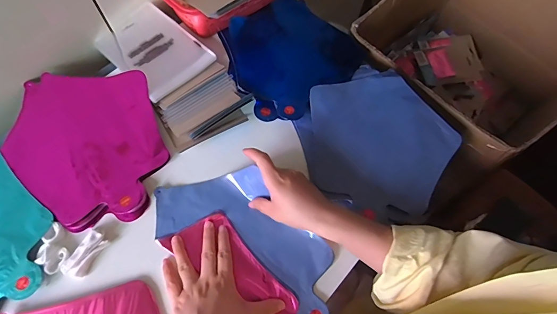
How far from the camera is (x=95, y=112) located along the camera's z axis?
1.650 feet

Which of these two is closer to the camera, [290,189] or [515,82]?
[290,189]

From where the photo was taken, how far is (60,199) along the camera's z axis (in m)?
0.450

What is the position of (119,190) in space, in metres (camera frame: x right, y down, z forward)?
(-0.218, 0.046, 0.452)

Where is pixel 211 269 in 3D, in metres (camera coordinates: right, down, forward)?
(-0.084, 0.140, 0.411)

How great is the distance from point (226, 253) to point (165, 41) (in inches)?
14.61

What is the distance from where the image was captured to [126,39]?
569 mm

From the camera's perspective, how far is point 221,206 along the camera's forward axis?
18.21 inches

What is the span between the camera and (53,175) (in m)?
0.463

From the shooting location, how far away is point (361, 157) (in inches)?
20.06

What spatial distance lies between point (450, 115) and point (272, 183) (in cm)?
37.1

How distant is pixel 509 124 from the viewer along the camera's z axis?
0.990 metres

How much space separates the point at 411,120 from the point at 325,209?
0.246 meters

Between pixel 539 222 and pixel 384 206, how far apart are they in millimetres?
625

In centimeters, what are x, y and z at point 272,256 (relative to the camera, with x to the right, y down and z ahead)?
(-0.8, 13.2, 43.7)

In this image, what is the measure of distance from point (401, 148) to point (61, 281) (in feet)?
1.653

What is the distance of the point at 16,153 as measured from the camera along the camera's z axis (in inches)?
18.80

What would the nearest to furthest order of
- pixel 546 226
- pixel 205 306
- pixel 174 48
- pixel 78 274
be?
pixel 205 306 → pixel 78 274 → pixel 174 48 → pixel 546 226

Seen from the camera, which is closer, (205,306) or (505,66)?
(205,306)

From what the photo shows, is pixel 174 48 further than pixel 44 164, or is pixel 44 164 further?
pixel 174 48

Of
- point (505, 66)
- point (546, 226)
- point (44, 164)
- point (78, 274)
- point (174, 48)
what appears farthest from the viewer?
point (505, 66)

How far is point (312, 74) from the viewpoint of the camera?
0.574 metres

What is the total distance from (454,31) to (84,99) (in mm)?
1017
